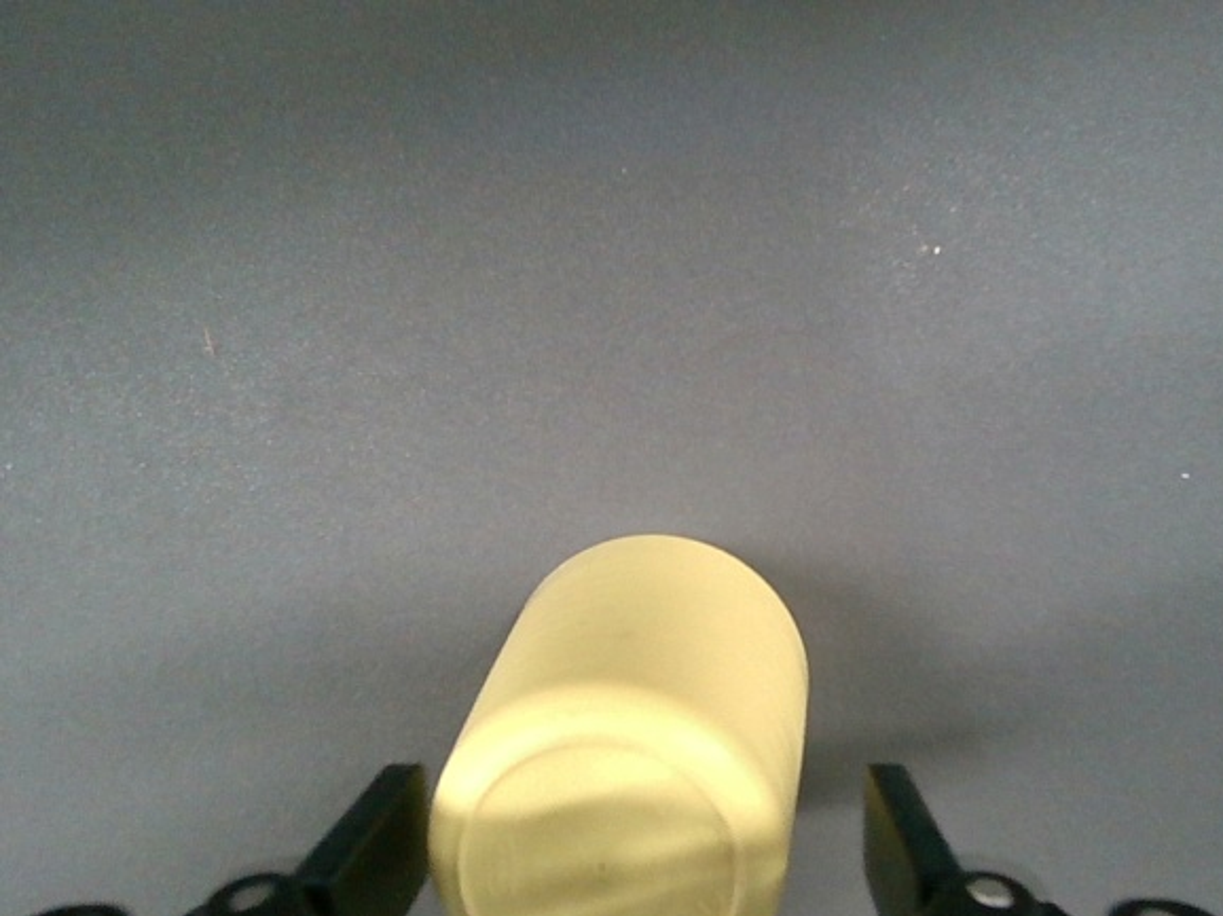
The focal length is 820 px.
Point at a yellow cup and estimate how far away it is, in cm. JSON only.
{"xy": [608, 834], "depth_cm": 12.4}
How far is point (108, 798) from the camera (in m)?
0.215
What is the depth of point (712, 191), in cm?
19.3
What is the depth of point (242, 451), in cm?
20.2
